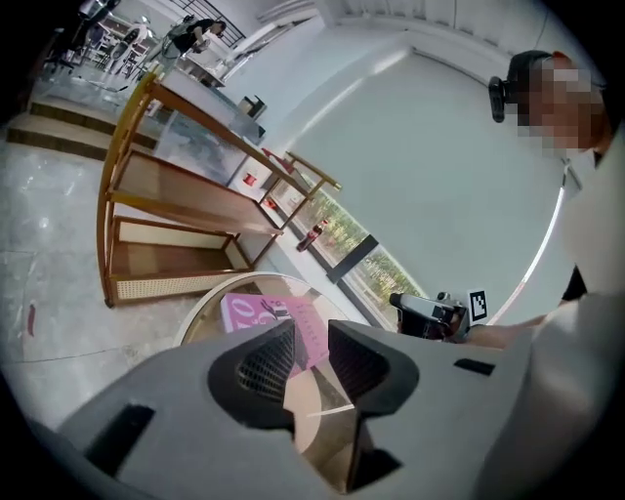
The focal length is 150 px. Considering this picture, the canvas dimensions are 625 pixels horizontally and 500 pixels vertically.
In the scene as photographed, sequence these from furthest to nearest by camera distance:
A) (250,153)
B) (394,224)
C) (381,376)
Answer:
(394,224)
(250,153)
(381,376)

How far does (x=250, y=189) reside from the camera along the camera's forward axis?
39.97 inches

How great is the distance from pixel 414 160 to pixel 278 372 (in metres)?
1.025

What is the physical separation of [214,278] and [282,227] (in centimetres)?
40.0

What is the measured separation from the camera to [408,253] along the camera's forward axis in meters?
0.685

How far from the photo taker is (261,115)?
0.883 metres

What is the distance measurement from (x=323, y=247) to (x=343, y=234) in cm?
16.5

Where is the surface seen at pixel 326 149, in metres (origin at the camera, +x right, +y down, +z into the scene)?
(0.090, -0.674, 0.889)

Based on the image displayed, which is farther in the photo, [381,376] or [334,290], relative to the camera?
[334,290]

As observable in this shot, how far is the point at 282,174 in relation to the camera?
44.0 centimetres

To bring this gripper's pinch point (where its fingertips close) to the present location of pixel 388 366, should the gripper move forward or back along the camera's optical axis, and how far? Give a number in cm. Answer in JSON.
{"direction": "back", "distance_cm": 5.5}

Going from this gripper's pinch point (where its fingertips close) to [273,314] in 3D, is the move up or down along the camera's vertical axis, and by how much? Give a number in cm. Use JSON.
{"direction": "down", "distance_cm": 7.8}

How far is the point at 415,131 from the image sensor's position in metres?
0.655

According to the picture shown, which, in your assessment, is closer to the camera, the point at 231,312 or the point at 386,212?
the point at 231,312

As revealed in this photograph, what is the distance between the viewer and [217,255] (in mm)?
812

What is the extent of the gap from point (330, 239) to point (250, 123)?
3.012ft

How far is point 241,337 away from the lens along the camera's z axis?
0.076 m

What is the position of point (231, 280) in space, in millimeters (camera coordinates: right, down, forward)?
(-175, 69, 291)

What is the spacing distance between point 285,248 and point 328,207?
1.561 feet

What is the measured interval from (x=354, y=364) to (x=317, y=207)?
3.507 feet

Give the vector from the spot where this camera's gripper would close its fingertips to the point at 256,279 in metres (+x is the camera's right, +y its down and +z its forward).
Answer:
(-0.152, 0.024, 0.244)

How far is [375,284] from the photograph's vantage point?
882 mm

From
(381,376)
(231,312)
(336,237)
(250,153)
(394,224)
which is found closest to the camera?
(381,376)

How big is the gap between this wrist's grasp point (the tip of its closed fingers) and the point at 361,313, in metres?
0.861

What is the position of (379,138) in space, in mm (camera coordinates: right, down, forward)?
(412, -694, 748)

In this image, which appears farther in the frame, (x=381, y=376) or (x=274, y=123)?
(x=274, y=123)

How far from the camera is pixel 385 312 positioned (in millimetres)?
847
